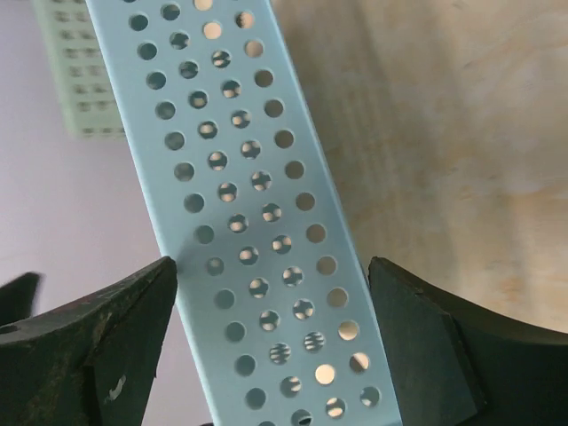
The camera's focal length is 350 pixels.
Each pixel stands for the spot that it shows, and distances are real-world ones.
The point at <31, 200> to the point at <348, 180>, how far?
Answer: 602 mm
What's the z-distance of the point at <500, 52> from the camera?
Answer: 165 mm
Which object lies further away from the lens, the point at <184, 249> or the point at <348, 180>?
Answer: the point at <348, 180>
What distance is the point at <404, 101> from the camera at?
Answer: 217 mm
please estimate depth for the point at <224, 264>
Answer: 149 mm
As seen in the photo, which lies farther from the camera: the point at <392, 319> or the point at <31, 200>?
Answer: the point at <31, 200>
